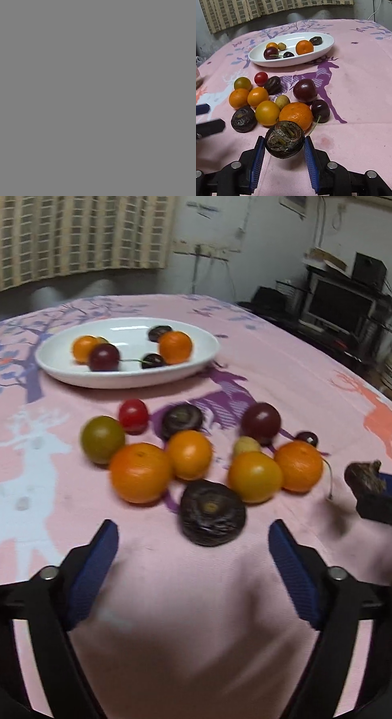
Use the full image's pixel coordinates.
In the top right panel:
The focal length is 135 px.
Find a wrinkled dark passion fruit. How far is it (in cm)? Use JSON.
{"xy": [284, 140], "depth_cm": 10.7}
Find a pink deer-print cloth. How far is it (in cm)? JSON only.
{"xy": [371, 92], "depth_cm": 19.5}
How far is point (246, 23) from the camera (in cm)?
112.0
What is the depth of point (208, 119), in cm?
25.1
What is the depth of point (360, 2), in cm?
76.4
